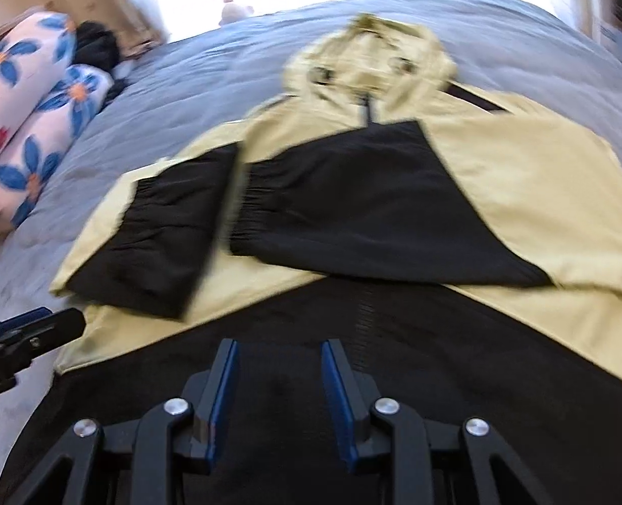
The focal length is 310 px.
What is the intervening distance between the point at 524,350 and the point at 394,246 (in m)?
0.11

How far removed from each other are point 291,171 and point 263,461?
24.1 centimetres

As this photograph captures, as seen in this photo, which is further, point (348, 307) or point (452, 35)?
point (452, 35)

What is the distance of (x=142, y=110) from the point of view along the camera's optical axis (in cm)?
56.2

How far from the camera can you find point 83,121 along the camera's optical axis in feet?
2.16

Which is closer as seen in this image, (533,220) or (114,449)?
(114,449)

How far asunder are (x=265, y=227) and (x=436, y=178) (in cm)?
15.0

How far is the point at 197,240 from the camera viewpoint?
233mm

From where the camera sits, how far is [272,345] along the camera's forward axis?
0.622 ft

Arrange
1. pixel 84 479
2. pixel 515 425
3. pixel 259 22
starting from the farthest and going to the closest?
pixel 259 22 → pixel 515 425 → pixel 84 479

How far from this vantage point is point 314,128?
0.32m

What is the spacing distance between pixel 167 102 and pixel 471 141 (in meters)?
0.57

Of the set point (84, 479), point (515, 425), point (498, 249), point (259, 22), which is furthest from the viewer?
point (259, 22)

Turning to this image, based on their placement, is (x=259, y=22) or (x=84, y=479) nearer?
(x=84, y=479)

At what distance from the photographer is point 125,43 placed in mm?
963

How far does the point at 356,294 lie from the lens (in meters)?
0.20

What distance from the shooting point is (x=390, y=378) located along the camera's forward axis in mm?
161

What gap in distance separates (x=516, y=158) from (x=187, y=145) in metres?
0.42

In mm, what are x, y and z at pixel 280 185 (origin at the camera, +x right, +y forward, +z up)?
(-27, 278, 62)

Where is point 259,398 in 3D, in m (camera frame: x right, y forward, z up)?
(-0.029, 0.168, -0.087)

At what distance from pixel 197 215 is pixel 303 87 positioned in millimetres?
235

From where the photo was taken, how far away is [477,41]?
16.13 inches

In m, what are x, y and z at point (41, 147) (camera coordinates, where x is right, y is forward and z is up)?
(-0.668, 0.522, 0.283)
